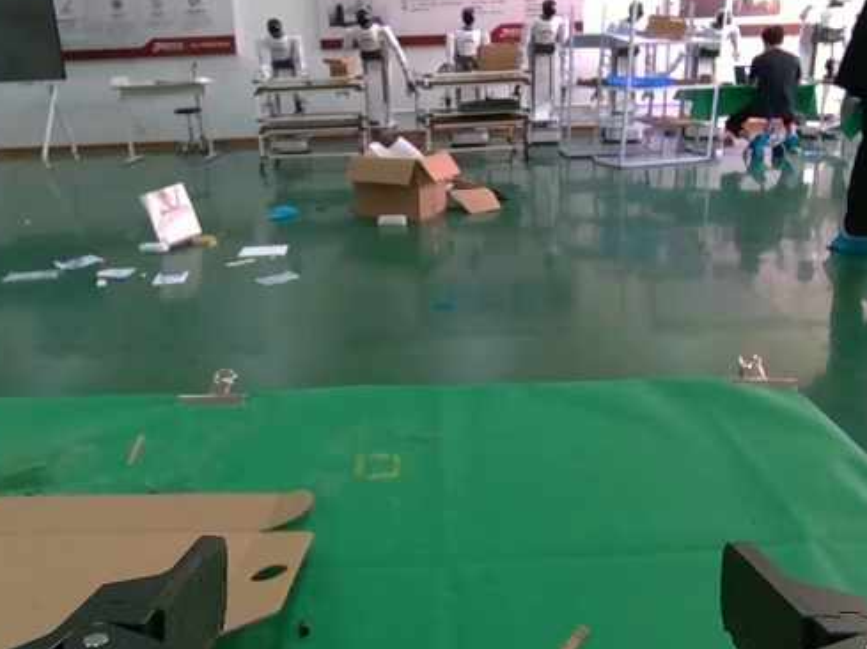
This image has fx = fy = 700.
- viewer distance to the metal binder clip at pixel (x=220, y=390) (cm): 79.4
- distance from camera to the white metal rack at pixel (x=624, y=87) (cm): 648.1
